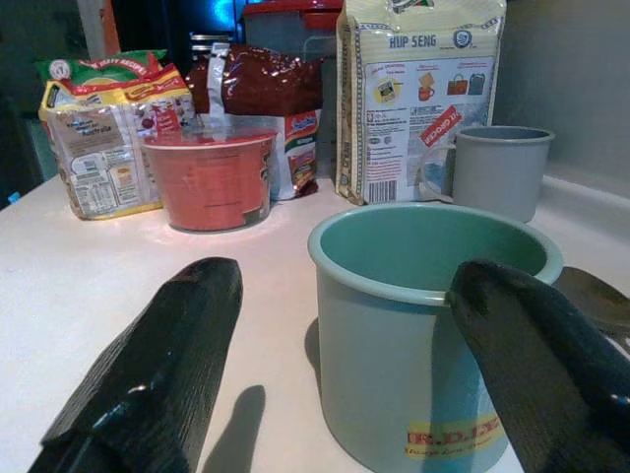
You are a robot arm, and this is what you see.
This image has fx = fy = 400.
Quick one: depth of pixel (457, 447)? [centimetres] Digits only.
13.1

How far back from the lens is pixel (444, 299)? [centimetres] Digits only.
10.6

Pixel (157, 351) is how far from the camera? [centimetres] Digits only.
6.1

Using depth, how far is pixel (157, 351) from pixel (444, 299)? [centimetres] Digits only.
7.4

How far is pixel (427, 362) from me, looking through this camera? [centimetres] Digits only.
11.7

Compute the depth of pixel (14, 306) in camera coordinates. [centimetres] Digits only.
26.1

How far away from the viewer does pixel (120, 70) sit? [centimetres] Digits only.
47.3

